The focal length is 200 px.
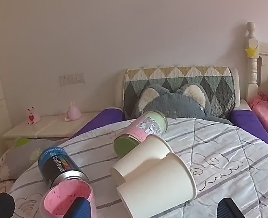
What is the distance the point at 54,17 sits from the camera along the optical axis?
145.6cm

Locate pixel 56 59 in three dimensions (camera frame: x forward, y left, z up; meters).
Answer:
(1.574, 0.647, 0.432)

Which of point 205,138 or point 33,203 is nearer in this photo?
point 33,203

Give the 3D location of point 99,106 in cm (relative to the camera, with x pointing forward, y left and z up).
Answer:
(158.0, 27.2, 2.5)

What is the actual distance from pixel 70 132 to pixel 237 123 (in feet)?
3.29

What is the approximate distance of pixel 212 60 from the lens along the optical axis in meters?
1.23

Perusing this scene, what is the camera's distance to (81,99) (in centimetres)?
160.9

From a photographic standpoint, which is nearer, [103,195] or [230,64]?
[103,195]

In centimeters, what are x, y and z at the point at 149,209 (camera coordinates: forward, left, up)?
(21.8, -1.7, -11.9)

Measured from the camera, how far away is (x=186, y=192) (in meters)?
0.23

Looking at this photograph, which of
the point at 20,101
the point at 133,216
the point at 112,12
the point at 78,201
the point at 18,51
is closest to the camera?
the point at 78,201

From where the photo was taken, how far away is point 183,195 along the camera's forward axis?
22.9 centimetres

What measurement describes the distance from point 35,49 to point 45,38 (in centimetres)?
14.8

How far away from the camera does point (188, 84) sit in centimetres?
107.6

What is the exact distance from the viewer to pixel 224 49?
3.870 feet

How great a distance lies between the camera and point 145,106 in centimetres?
111.3

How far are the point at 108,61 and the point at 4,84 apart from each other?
1260mm

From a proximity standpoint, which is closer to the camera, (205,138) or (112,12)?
(205,138)

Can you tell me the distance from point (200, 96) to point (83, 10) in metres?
1.07

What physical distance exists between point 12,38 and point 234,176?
2091 mm

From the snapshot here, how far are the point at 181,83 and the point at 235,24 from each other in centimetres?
55.9

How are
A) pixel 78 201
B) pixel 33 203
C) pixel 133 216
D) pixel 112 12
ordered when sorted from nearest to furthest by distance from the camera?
pixel 78 201, pixel 133 216, pixel 33 203, pixel 112 12

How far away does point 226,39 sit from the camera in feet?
3.80
